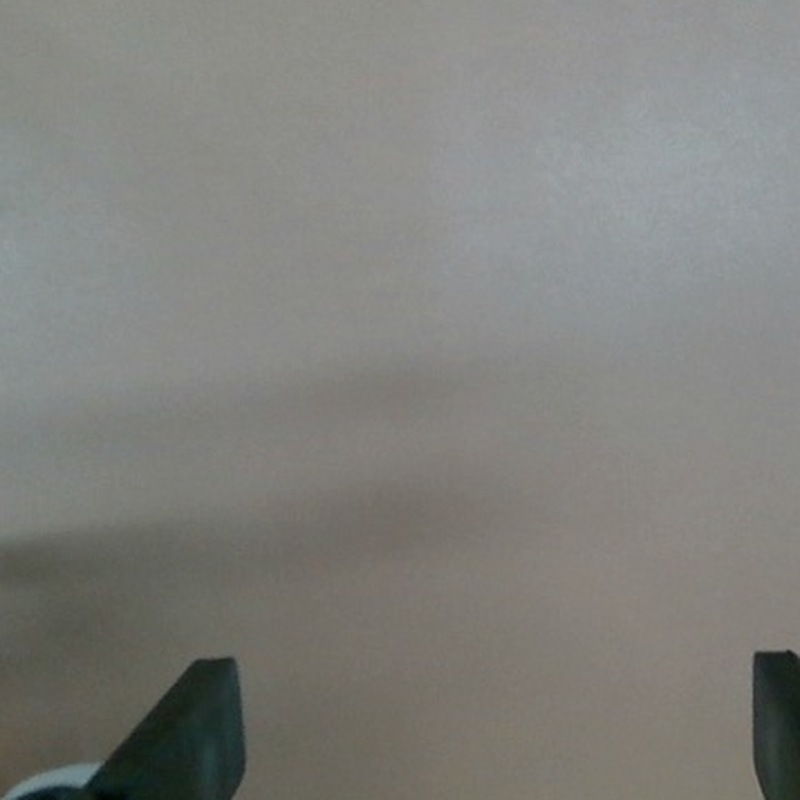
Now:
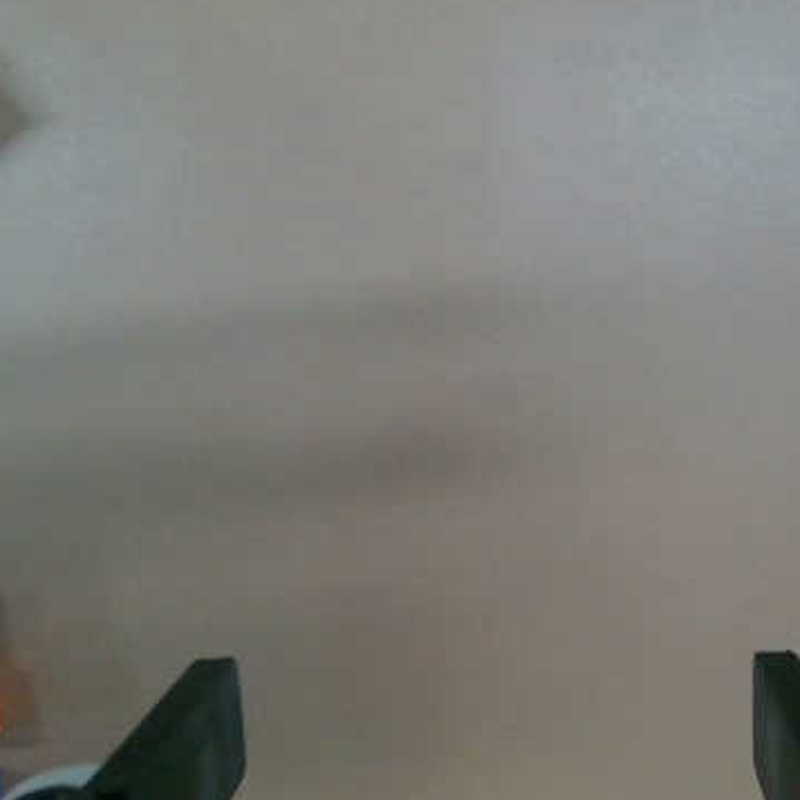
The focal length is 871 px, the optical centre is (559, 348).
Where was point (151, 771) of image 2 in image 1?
on the gripper
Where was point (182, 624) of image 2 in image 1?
[134, 709]
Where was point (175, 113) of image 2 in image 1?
[119, 199]
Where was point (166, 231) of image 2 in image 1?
[112, 314]
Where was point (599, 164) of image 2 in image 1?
[532, 232]
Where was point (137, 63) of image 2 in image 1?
[80, 153]
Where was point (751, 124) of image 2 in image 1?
[673, 189]
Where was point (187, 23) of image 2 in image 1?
[128, 114]
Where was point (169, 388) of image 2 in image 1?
[117, 469]
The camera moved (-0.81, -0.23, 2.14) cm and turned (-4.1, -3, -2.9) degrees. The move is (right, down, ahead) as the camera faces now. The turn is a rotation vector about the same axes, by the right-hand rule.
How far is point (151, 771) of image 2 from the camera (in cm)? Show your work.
Same point in image 1: it moves with the camera, so can't triangulate
Depth by eye ≈ 11.4 cm
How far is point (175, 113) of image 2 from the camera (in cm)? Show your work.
Same point in image 1: (119, 199)
Lens distortion: small
Corrected for the turn = (119, 199) rotated by (4.1, 3, 2.9) degrees = (178, 118)
Shift in y = 118 - 113 = 5 px, too small to triangulate
Depth by eye ≈ 56.6 cm
